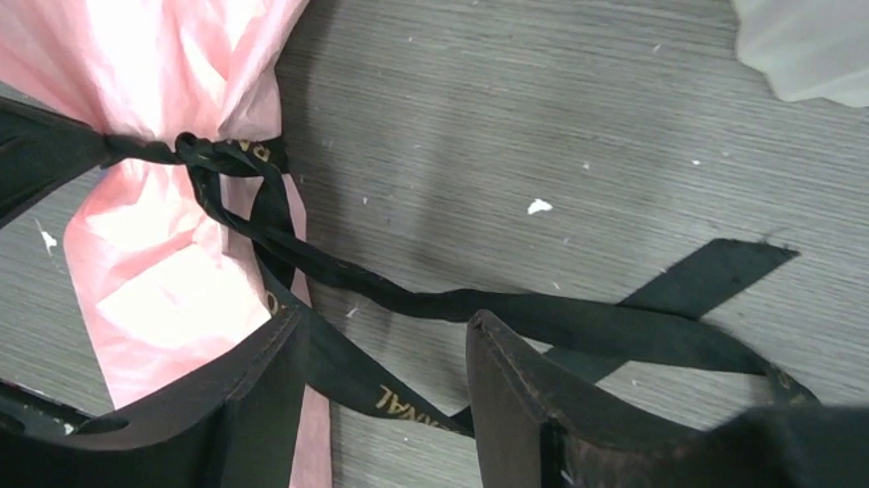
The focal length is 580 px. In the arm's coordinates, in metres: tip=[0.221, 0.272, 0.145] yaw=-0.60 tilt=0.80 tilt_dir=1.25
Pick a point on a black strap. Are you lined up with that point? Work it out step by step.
Black strap: pixel (646, 329)
Going straight down, the gripper lands at: (463, 259)
Gap right in the picture: about 0.084 m
Gap up in the picture: about -0.029 m
Picture right, in the arm's axes = (cos(yaw), sin(yaw)) = (cos(-0.60), sin(-0.60)) = (0.825, -0.565)
Picture up, in the arm's axes = (-sin(yaw), cos(yaw)) = (0.565, 0.825)
Move = gap right * picture right + gap up * picture up = 0.084 * (0.825, -0.565) + (-0.029) * (0.565, 0.825) = (0.053, -0.071) m
Goal = tip + move = (0.221, 0.272) + (0.053, -0.071) = (0.274, 0.201) m
Length of the move = sqrt(0.053^2 + (-0.071)^2) = 0.089 m
Lined up (within 0.02 m)? 0.089 >= 0.02, so no
